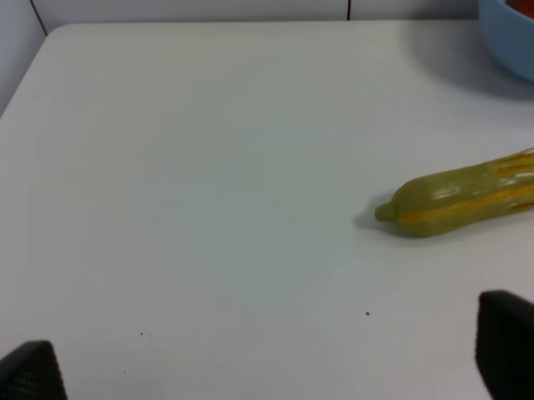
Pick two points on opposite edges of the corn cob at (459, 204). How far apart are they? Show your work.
Physical span: about 4.0 cm
Edges: (451, 170), (465, 225)
Apparent span = sqrt((465 - 451)^2 + (225 - 170)^2) = 57 px
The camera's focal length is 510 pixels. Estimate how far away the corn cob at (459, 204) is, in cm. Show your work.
Depth = focal length * physical span / apparent span = 510 * 4.0 / 57 = 35.8 cm
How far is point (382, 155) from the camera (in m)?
0.45
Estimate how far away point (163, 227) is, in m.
0.40
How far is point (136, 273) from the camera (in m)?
0.37
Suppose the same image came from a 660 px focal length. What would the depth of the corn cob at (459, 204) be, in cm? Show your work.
Depth = focal length * physical span / apparent span = 660 * 4.0 / 57 = 46.3 cm
